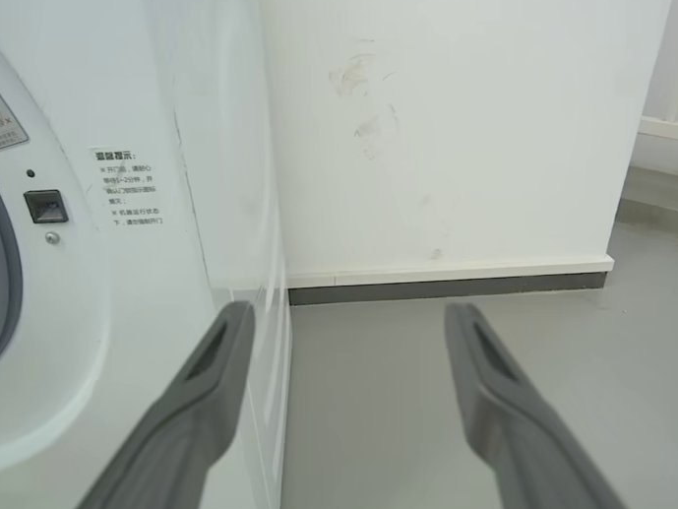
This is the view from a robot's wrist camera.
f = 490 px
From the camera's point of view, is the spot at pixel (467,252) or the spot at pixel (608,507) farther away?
The spot at pixel (467,252).
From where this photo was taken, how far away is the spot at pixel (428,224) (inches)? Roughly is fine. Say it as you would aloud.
Thirty-eight inches.
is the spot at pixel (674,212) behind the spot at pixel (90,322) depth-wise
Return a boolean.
True
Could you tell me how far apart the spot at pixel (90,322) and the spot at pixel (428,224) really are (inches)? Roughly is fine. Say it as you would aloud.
Twenty-eight inches.
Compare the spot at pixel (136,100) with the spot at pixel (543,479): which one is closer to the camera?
The spot at pixel (543,479).
